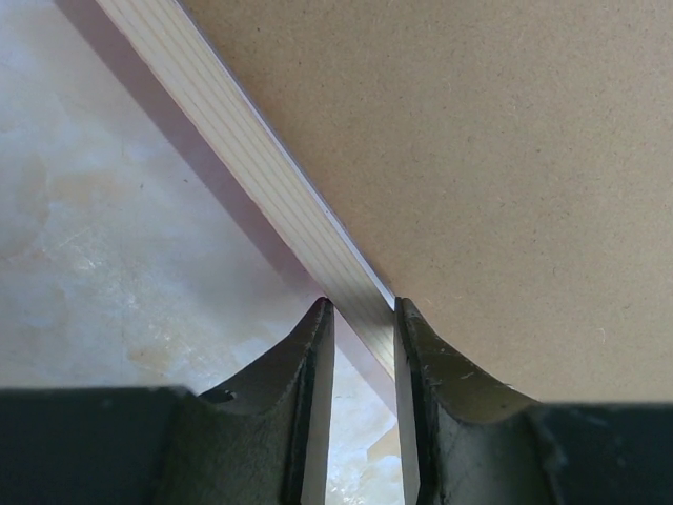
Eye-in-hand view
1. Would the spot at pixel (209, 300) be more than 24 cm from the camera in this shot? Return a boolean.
false
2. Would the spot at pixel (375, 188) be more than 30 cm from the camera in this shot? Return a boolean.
false
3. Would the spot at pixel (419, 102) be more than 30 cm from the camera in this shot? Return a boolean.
false
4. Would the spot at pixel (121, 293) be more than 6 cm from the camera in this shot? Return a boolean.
true
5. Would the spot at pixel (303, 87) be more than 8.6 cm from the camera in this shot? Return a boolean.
true
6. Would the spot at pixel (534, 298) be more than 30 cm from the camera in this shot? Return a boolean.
false
